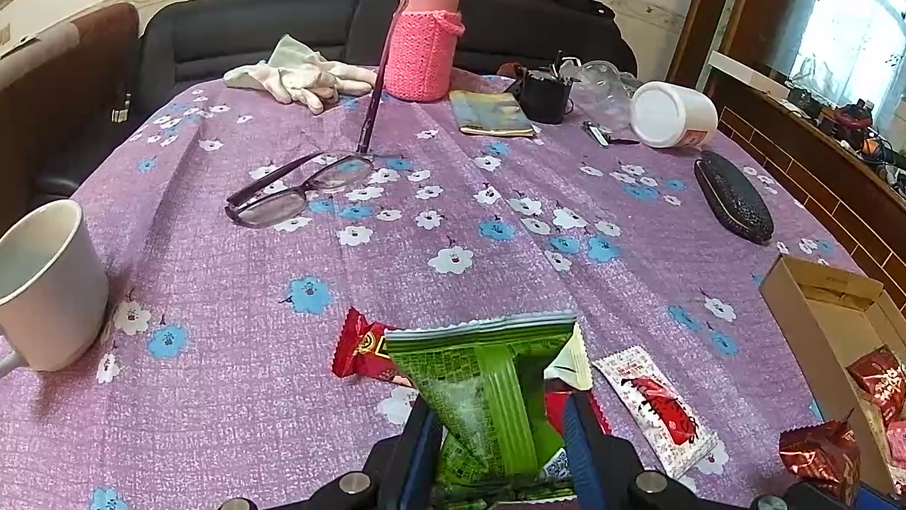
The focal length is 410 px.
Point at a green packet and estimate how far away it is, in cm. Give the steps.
Location: (478, 372)
Edge pixels: (477, 320), (497, 495)
Size in pixels = √((497 − 477)² + (495 − 320)²) = 176 px
Real size ≈ 4.8 cm
Depth = focal length × real size / size in pixels = 410 × 4.8 / 176 = 11.2 cm
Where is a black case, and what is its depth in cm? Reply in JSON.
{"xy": [737, 203], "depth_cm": 34.3}
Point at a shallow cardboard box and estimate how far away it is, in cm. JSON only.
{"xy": [833, 315], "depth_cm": 30.0}
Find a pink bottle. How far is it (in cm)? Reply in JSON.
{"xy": [429, 26], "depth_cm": 37.4}
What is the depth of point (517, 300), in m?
0.230
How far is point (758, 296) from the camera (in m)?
0.292
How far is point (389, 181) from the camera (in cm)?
29.8
